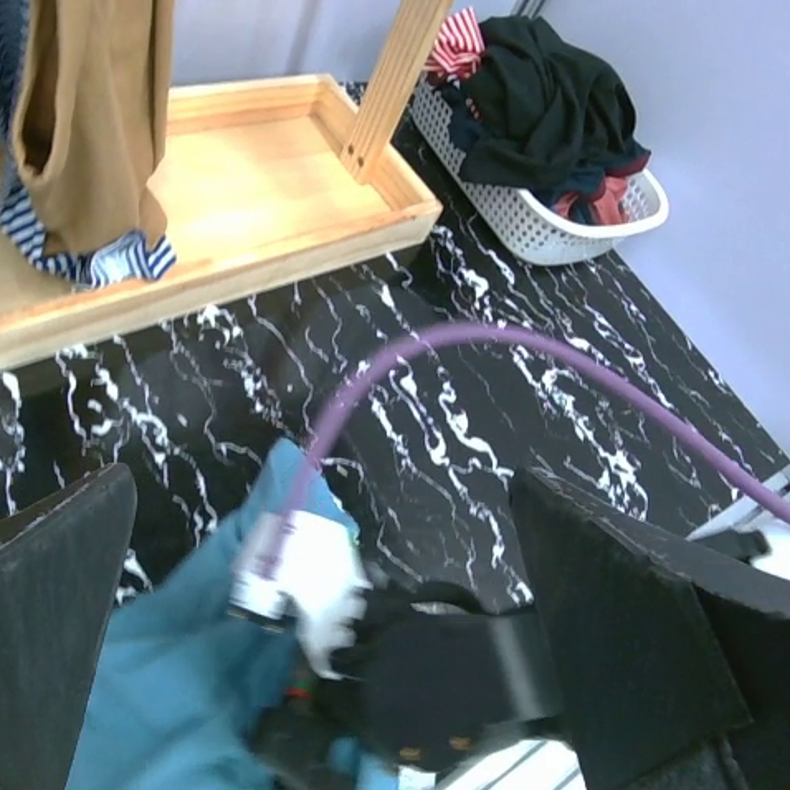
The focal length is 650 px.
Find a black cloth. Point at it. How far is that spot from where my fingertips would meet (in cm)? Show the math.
Where the fingertips would meet: pixel (328, 486), depth ≈ 14.9 cm
Black cloth: pixel (556, 108), depth ≈ 67.8 cm
Forward = object depth − fingertip depth = 67.8 − 14.9 = 52.9 cm
Right of the fingertips ≈ 23.5 cm
Down from the fingertips ≈ -33.2 cm
Straight-line distance = √(forward² + right² + down²) = √(52.9² + 23.5² + (-33.2)²) = 66.7 cm
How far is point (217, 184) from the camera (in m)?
0.677
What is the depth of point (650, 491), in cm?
65.6
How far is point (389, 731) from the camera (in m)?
0.241
